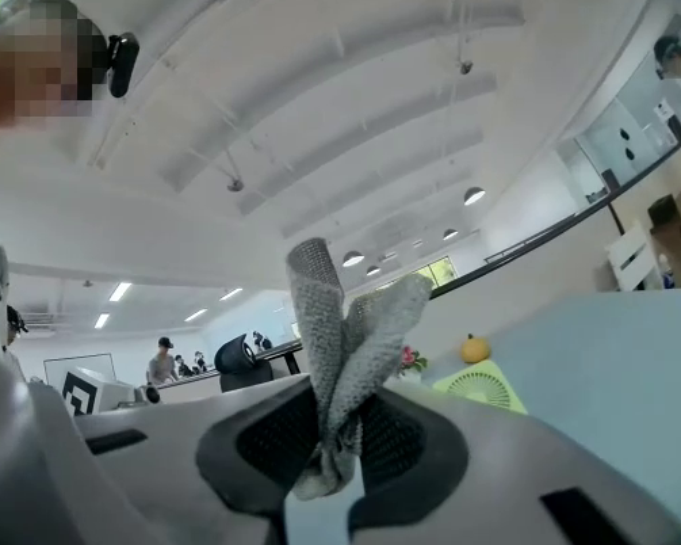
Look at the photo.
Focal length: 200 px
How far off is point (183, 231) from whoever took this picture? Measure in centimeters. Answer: About 250.1 cm from the camera.
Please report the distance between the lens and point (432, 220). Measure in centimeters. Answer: About 608.6 cm from the camera.
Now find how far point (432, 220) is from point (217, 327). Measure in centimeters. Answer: 782.9 cm or so.
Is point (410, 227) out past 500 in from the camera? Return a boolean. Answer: False
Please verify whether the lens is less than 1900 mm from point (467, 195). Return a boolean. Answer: False
